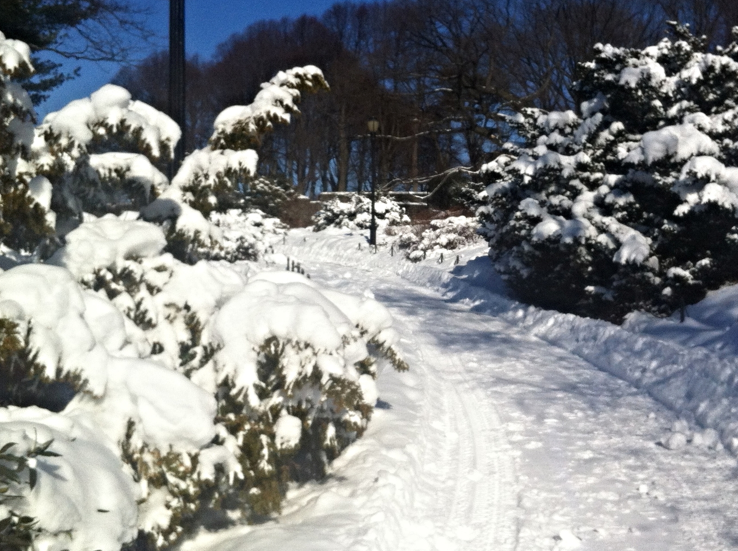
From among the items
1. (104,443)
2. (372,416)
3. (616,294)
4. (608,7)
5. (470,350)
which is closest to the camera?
(104,443)

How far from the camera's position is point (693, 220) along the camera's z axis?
1294cm

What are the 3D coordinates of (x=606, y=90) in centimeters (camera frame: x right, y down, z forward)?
(425, -330, 1486)

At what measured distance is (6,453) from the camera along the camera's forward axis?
3.36 meters

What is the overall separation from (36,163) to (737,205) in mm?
10333

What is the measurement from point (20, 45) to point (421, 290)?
16.5 metres

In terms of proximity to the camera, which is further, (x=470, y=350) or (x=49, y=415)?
(x=470, y=350)

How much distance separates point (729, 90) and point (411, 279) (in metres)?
11.1

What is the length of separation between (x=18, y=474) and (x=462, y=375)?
7.22 meters

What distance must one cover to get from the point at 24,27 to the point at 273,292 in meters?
5.67

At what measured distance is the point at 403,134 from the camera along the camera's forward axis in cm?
4025

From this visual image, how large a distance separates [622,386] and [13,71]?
7.38 metres

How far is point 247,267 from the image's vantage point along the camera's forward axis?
34.6 ft

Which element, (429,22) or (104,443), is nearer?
(104,443)

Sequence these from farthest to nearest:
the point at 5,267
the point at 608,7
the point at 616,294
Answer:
the point at 608,7 > the point at 616,294 > the point at 5,267

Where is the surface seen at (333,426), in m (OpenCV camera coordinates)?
(-0.23, 0.99, 5.68)

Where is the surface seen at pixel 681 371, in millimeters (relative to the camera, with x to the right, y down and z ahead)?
(3498, 1073, 9331)

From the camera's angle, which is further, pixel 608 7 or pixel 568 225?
pixel 608 7

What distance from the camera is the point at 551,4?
38.1 metres

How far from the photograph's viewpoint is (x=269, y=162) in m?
18.6

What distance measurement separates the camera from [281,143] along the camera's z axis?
36.9m

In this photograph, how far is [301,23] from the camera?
47.9 metres

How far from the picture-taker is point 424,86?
33553mm
